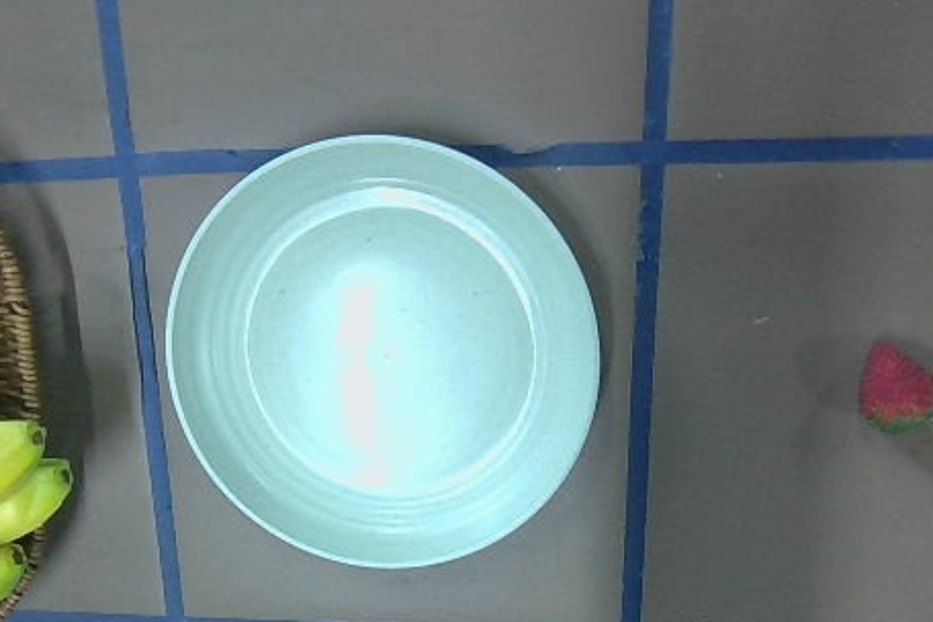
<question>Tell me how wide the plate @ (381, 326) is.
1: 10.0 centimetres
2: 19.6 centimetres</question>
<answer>2</answer>
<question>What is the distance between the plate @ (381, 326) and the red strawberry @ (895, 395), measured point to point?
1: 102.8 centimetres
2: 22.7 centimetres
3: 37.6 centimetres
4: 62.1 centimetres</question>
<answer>2</answer>
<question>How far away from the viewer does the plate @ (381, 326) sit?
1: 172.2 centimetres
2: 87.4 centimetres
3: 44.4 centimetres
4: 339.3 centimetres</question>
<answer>3</answer>
